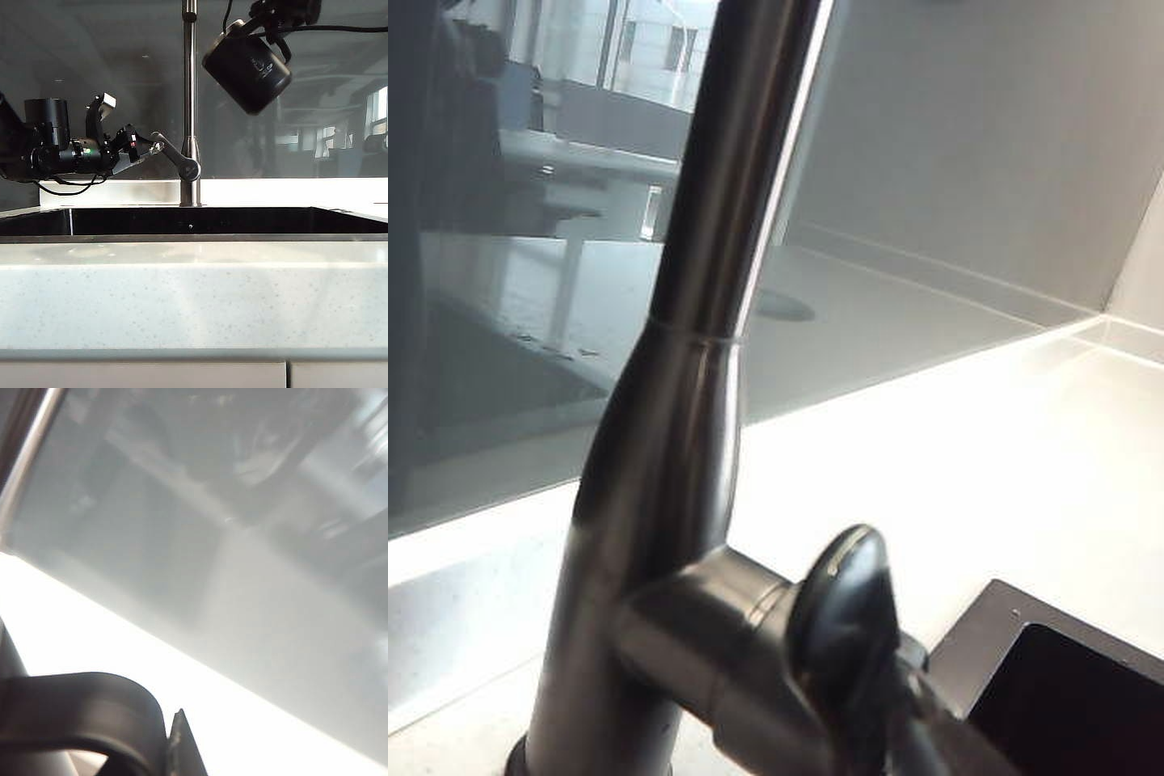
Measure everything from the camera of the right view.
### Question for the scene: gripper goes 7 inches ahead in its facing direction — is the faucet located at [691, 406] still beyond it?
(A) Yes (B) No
(B) No

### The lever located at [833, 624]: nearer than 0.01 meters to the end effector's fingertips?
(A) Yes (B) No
(B) No

